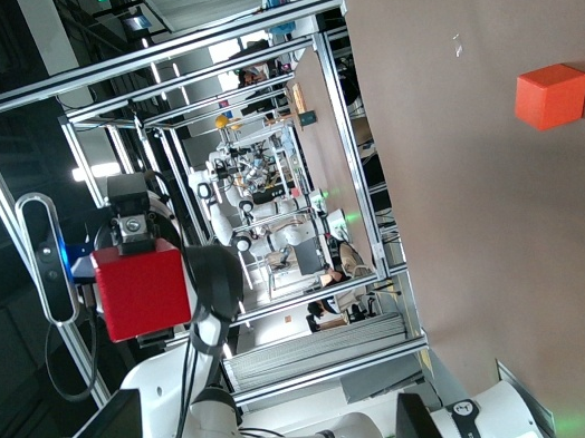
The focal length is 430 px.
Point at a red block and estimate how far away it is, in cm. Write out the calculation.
Pixel: (549, 91)
Edge pixels: (548, 128), (553, 65)
Apparent size = √((553 - 548)² + (128 - 65)²) = 63 px
Actual size ≈ 6.9 cm
Distance = focal length · actual size / apparent size = 430 · 6.9 / 63 = 47.1 cm
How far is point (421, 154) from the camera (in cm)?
101.0
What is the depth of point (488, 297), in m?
0.877
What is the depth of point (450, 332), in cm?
123.4
